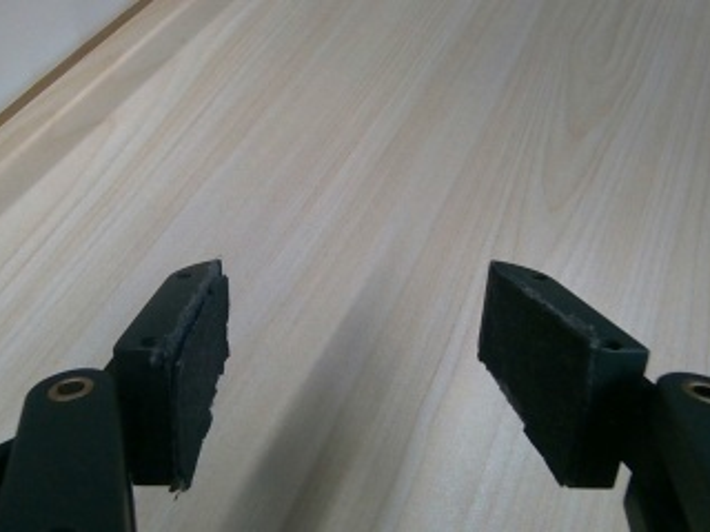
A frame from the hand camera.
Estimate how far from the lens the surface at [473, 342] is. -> approx. 6.6 inches
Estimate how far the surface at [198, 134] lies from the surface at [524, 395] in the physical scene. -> approx. 6.1 inches
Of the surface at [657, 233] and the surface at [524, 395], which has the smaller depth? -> the surface at [524, 395]
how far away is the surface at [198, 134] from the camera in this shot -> approx. 7.4 inches
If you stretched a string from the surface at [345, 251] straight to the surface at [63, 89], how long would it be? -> approx. 5.3 inches
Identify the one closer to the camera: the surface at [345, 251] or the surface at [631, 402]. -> the surface at [631, 402]
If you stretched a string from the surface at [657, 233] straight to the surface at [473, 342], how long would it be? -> approx. 3.7 inches
